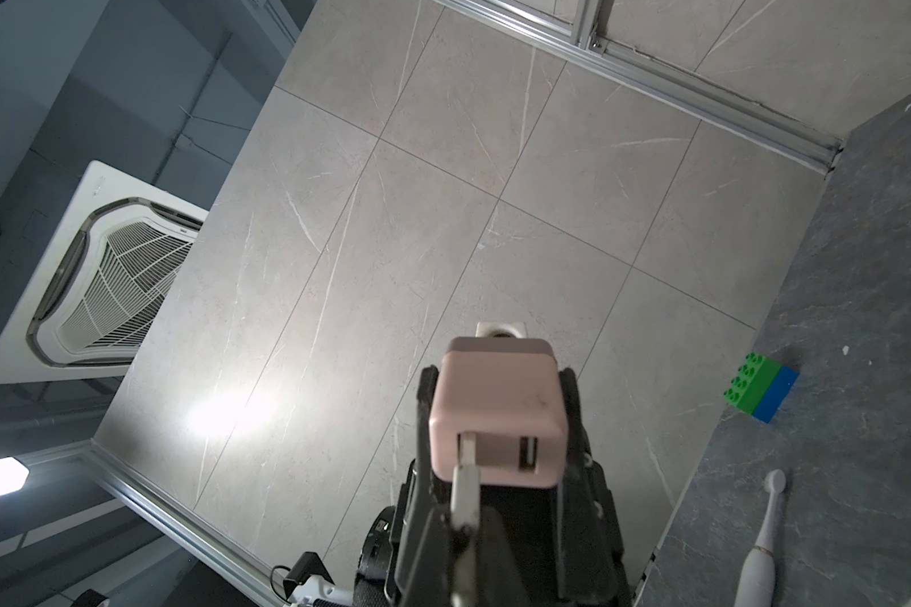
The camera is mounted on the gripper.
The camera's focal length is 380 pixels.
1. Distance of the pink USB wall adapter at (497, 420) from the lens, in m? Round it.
0.11 meters
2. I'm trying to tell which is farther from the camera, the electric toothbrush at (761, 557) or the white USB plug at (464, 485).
the electric toothbrush
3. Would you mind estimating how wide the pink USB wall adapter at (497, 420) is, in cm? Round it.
4 centimeters
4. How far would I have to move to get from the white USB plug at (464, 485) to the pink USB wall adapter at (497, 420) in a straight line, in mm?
22 millimeters
